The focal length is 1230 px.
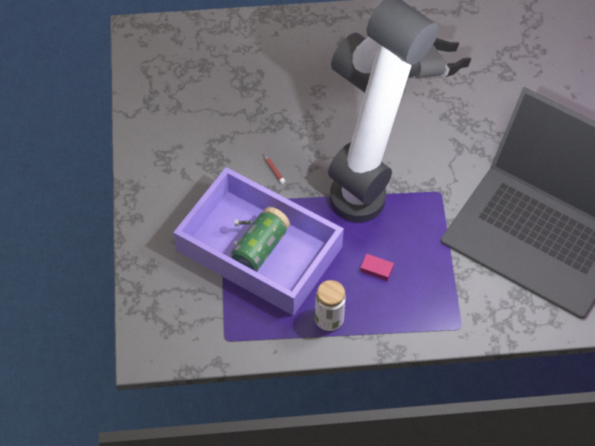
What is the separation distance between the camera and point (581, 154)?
2653mm

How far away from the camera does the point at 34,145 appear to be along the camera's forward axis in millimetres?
3754

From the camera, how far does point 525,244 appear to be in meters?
2.670

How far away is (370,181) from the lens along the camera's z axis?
2.594 meters

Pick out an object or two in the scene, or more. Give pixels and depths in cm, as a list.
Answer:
- jar [330,305]: 247.4 cm
- block [376,267]: 262.7 cm

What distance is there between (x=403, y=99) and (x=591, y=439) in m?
0.924

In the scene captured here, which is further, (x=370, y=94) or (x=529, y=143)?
(x=529, y=143)

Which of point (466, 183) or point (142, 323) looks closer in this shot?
point (142, 323)

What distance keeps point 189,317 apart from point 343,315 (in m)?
0.325

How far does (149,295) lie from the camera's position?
2.610 metres

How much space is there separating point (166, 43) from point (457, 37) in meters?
0.711

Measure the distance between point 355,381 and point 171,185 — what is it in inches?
34.94

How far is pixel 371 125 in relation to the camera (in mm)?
2507

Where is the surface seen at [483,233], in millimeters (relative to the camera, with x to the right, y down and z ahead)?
(407, 22, 2685)

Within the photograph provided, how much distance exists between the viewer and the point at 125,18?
119.28 inches

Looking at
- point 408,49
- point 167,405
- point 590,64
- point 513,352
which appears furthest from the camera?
point 167,405

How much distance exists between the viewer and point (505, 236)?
2.682m

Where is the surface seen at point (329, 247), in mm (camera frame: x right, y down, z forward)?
(68, 51, 2589)
